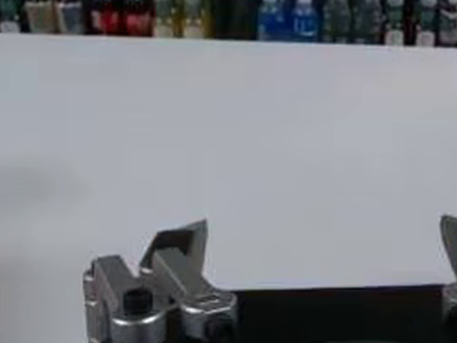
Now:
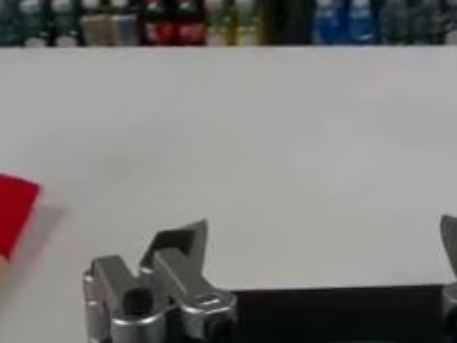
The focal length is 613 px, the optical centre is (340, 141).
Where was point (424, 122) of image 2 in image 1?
[356, 112]
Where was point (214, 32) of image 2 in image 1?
[161, 23]
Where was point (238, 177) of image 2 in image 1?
[188, 155]
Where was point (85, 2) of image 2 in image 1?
out of view
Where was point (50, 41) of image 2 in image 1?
out of view
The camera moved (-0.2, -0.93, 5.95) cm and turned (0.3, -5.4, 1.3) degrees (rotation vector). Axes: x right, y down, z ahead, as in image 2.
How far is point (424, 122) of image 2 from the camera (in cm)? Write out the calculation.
In image 1: (356, 112)
Lens distortion: small
Corrected for the turn = (356, 112) rotated by (-0.3, 5.4, -1.3) degrees = (413, 114)
Disparity in x = 413 - 424 = -11 px
Pixels from centre = 413 - 340 = 73 px
Depth = (focal length * move right - pixels from centre * move ahead) / disparity = (613 * (-0.2) - 73 * 5.95) / (-11) = (-122.6 - 434.35) / (-11) = -556.95 / (-11) = 50.6 cm
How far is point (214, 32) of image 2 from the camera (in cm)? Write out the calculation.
In image 1: (161, 23)
Lens distortion: small
Corrected for the turn = (161, 23) rotated by (-0.3, 5.4, -1.3) degrees = (220, 32)
Disparity in x = 220 - 214 = 6 px, too small to triangulate
Depth by eye ~ 142.2 cm
